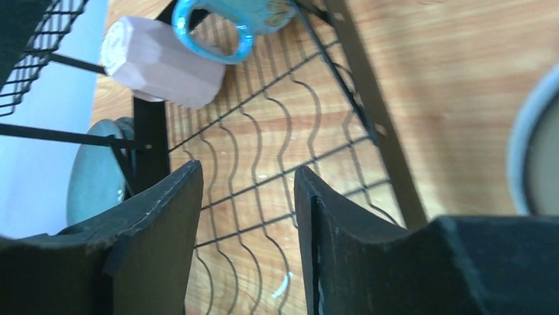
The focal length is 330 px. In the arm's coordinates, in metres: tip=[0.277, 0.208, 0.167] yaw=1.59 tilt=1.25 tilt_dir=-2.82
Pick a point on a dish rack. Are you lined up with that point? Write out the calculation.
Dish rack: pixel (295, 113)
Where the gripper would land, going straight down: (385, 187)
Gap right in the image: about -0.083 m
Gap up in the image: about 0.078 m
Image right, in the arm's axes = (cos(yaw), sin(yaw)) = (cos(1.59), sin(1.59)) = (-0.019, 1.000)
Image up, in the arm's axes = (-sin(yaw), cos(yaw)) = (-1.000, -0.019)
Move = gap right * image right + gap up * image up = -0.083 * (-0.019, 1.000) + 0.078 * (-1.000, -0.019) = (-0.076, -0.084) m
Target = tip + move = (0.277, 0.208) + (-0.076, -0.084) = (0.201, 0.124) m
Distance to move = sqrt((-0.076)^2 + (-0.084)^2) = 0.113 m
Lined up (within 0.02 m)? 0.113 >= 0.02, so no
